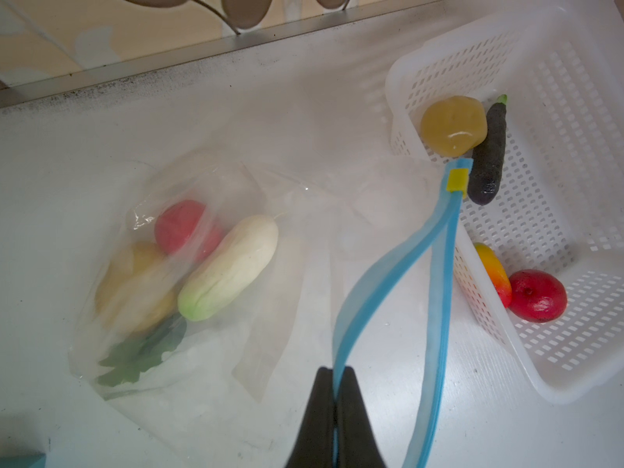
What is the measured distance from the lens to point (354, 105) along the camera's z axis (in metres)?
0.354

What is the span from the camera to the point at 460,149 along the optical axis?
308 mm

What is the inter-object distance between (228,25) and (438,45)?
10.83 inches

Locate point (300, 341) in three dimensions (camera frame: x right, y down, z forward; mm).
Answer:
(-12, 120, 315)

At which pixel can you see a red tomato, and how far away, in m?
(179,226), 0.304 m

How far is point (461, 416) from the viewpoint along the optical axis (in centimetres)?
31.2

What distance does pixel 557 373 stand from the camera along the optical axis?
23.5 cm

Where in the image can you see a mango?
(493,271)

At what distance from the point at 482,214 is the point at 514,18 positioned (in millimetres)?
211

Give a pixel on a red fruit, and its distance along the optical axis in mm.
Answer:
[538,295], 276 mm

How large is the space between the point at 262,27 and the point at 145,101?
0.604 ft

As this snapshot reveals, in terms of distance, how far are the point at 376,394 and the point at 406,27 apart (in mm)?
478

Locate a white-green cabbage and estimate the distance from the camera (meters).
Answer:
[230, 267], 0.271 meters

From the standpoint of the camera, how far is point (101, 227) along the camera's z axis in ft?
1.051

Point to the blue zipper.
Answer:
[392,263]

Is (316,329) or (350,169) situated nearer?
(316,329)

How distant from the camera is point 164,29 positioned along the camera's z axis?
1.120 ft

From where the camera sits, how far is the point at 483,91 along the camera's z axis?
0.356m

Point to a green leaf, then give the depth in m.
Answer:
[141,356], 0.302 m

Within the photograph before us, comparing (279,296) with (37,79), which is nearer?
(279,296)

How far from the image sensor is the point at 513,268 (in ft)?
1.096

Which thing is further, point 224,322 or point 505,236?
point 505,236

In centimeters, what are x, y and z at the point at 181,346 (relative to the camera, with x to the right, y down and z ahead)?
(-14.4, 11.9, 30.9)
